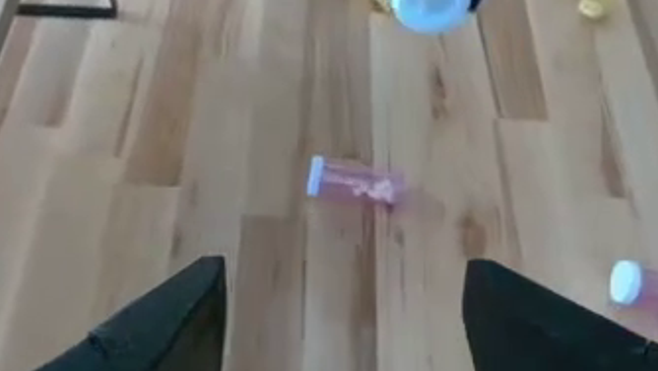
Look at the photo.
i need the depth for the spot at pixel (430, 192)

44.4 cm.

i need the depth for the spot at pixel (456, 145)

46.5 cm.

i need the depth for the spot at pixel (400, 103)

48.1 cm.

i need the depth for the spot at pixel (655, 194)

45.6 cm.

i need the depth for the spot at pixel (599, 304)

41.1 cm.

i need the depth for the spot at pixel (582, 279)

41.9 cm.

